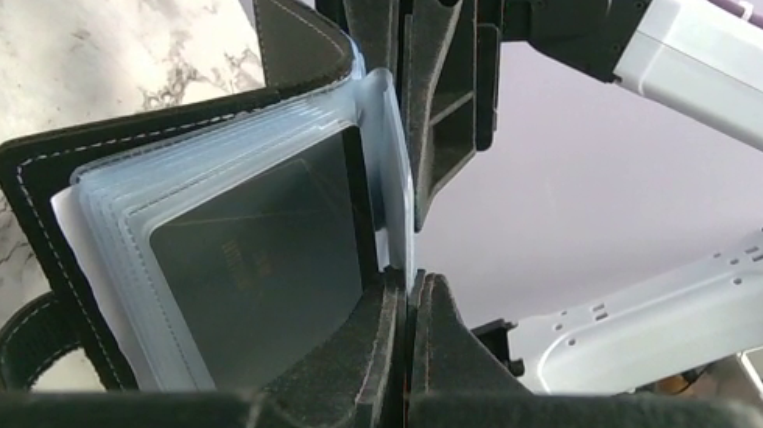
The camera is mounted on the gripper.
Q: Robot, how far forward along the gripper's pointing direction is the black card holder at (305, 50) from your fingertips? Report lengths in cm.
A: Looks like 6.9 cm.
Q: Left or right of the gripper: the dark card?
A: Hmm, left.
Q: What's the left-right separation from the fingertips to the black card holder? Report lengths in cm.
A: About 3.3 cm left, I think.
